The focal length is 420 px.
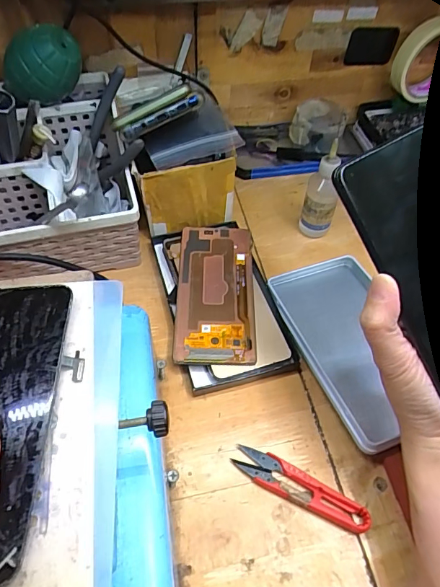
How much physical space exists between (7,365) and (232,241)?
0.864 feet

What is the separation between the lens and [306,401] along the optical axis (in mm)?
349

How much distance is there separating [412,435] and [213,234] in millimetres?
264

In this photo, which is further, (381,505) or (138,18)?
(138,18)

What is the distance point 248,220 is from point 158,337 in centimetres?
18.0

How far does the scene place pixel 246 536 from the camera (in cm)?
28.9

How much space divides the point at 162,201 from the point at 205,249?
64 mm

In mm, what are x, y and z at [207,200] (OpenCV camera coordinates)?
(-13, -95, 424)

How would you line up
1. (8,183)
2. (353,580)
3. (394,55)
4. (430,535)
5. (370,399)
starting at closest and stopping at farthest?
(430,535), (353,580), (370,399), (8,183), (394,55)

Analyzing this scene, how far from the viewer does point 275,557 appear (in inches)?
11.09

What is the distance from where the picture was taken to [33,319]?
225mm

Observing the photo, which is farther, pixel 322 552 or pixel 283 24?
pixel 283 24

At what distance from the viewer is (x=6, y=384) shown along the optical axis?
0.205 m

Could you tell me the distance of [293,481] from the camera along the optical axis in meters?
0.306

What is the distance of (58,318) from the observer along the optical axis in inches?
8.90

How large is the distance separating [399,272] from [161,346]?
22.3 centimetres

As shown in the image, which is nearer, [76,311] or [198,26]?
[76,311]

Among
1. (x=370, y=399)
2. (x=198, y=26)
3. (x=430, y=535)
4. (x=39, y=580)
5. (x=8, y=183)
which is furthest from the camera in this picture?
(x=198, y=26)

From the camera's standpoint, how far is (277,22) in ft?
1.450

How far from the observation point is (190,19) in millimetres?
426

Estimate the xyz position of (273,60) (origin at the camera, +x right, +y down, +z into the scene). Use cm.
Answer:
(6.2, -26.8, 48.0)

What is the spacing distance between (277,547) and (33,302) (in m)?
0.228

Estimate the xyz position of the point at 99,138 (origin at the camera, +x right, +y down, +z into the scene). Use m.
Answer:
(-0.130, -0.169, 0.452)
